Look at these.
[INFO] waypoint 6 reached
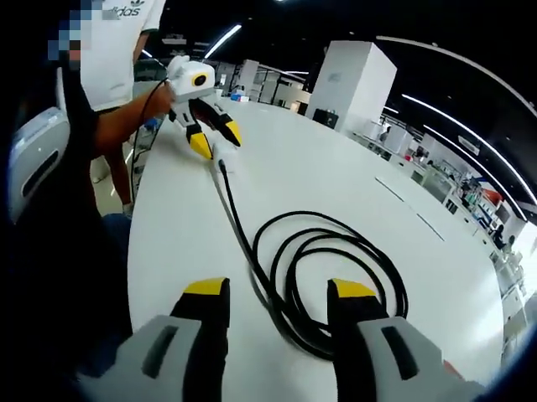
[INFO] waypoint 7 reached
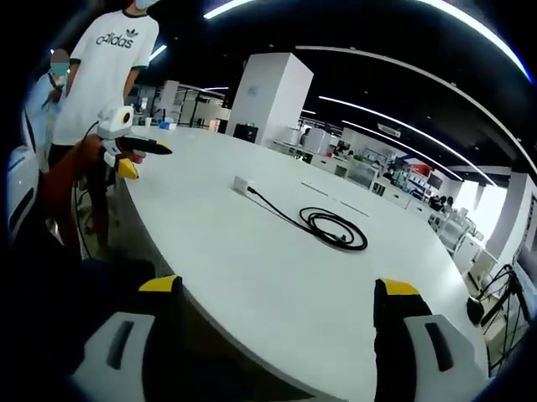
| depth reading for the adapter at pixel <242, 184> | 44.9 centimetres |
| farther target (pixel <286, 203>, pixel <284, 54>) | pixel <284, 54> |
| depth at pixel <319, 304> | 19.3 centimetres |
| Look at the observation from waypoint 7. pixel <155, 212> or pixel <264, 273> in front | pixel <264, 273> |
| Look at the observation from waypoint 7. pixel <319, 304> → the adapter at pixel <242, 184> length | 34.1 centimetres |
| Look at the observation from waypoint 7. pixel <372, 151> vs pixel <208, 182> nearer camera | pixel <208, 182> |
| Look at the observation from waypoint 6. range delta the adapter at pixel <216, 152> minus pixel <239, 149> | -11.1 centimetres |
